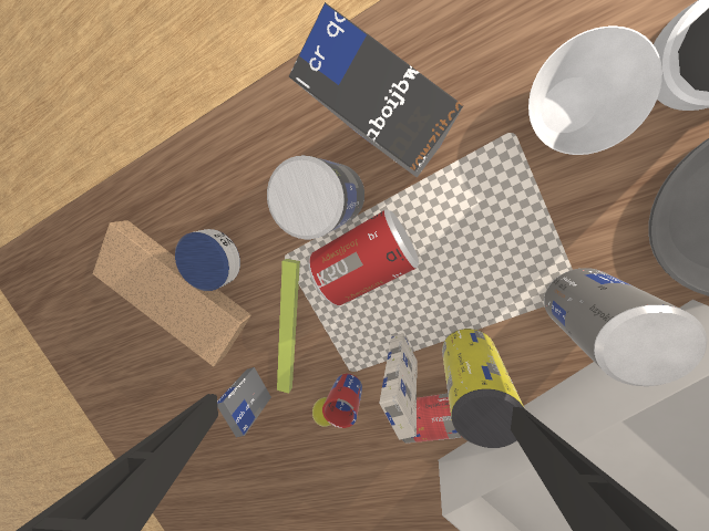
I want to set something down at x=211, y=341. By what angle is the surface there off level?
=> 0 deg
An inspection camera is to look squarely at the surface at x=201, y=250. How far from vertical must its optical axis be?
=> 0 deg
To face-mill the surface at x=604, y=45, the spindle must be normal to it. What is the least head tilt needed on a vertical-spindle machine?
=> 60 deg
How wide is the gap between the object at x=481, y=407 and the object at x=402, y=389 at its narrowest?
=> 0.04 m
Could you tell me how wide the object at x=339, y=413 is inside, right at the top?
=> 0.04 m
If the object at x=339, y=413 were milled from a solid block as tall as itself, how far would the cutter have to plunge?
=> 0.05 m
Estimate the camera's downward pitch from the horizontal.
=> 70 deg
